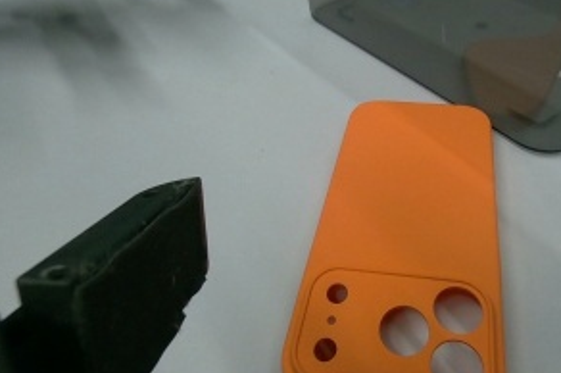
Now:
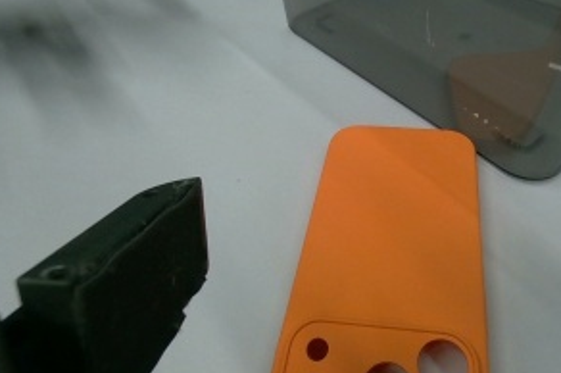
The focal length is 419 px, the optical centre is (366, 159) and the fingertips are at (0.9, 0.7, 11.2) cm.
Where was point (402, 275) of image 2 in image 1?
[419, 231]
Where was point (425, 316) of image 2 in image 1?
[441, 266]
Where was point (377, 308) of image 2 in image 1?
[395, 259]
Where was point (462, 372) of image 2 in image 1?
[475, 319]
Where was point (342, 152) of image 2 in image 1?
[362, 124]
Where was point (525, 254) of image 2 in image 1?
[539, 219]
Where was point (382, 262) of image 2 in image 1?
[400, 219]
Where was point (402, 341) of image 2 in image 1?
[419, 287]
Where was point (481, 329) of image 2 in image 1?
[495, 279]
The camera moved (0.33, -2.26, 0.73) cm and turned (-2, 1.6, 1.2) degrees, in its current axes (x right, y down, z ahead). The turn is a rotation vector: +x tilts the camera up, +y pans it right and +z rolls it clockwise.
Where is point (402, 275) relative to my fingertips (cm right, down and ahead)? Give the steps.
In image 1: (419, 231)
Lens distortion: small
Corrected for the turn = (419, 231) rotated by (2, -1.6, -1.2) degrees = (408, 215)
Parallax in y = 215 - 275 = -60 px
Pixels from centre = 215 - 159 = 56 px
Depth = (focal length · move down - pixels from centre · move ahead) / parallax = (419 · (-2.26) - 56 · 0.73) / (-60) = (-946.94 - 40.88) / (-60) = -987.82 / (-60) = 16.5 cm
Right of the camera = (x - centre x) · depth / focal length = (402 - 366) · 16.5 / 419 = 1.4 cm
Down from the camera = (y - centre y) · depth / focal length = (275 - 159) · 16.5 / 419 = 4.6 cm
From the fingertips = (right, down, depth) - fingertips = (1.4, 4.6, 16.5) - (0.9, 0.7, 11.2) = (0.5, 3.9, 5.3) cm
Between the fingers? no
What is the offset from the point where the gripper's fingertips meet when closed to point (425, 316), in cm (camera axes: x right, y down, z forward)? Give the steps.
In image 1: (441, 266)
Lens distortion: small
Corrected for the turn = (441, 266) rotated by (2, -1.6, -1.2) degrees = (430, 249)
Parallax in y = 249 - 316 = -67 px
Pixels from centre = 249 - 159 = 90 px
Depth = (focal length · move down - pixels from centre · move ahead) / parallax = (419 · (-2.26) - 90 · 0.73) / (-67) = (-946.94 - 65.7) / (-67) = -1012.64 / (-67) = 15.1 cm
Right of the camera = (x - centre x) · depth / focal length = (425 - 366) · 15.1 / 419 = 2.1 cm
Down from the camera = (y - centre y) · depth / focal length = (316 - 159) · 15.1 / 419 = 5.7 cm
From the fingertips = (right, down, depth) - fingertips = (2.1, 5.7, 15.1) - (0.9, 0.7, 11.2) = (1.2, 5.0, 3.9) cm
Between the fingers? no
